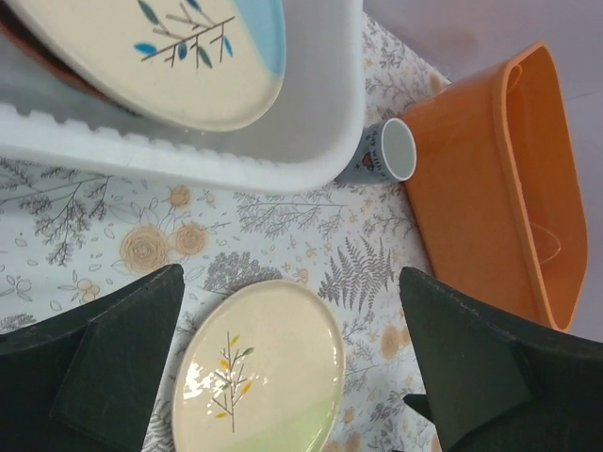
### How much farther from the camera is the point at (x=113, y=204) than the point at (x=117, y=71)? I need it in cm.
12.1 centimetres

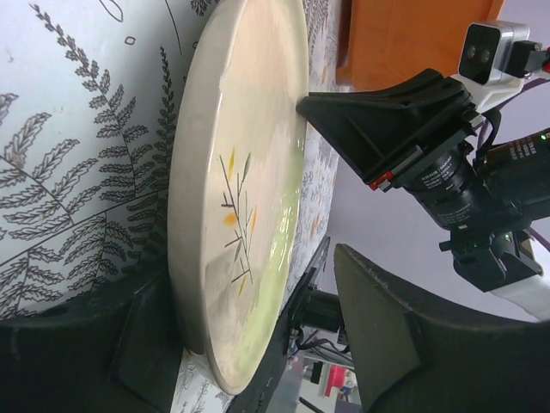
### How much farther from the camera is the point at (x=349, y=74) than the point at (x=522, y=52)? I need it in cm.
22.3 centimetres

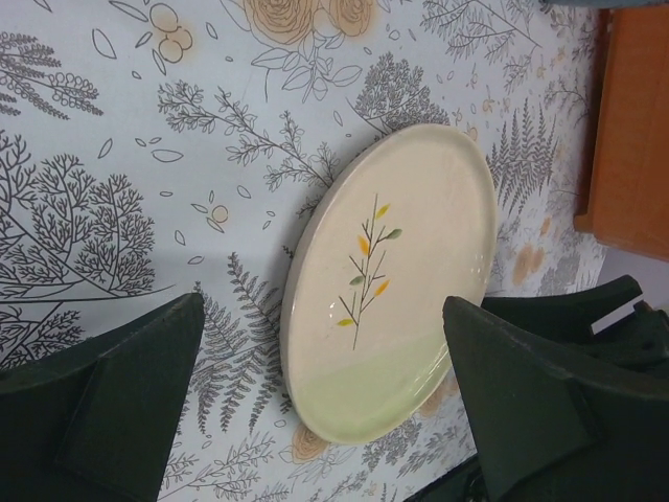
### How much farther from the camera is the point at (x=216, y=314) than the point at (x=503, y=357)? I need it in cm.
8.3 centimetres

